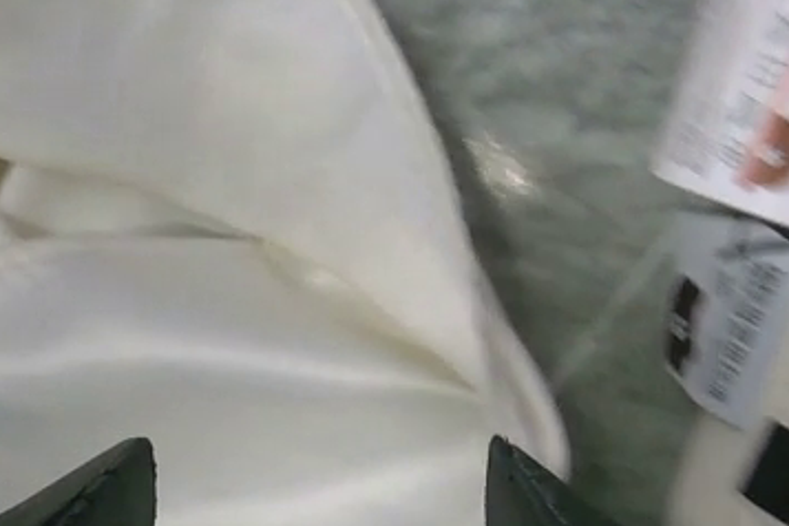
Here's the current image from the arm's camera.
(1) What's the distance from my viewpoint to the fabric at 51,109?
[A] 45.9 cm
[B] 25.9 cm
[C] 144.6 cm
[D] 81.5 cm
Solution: B
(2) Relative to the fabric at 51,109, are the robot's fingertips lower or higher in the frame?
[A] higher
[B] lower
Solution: B
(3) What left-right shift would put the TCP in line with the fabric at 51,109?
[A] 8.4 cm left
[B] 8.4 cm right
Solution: A
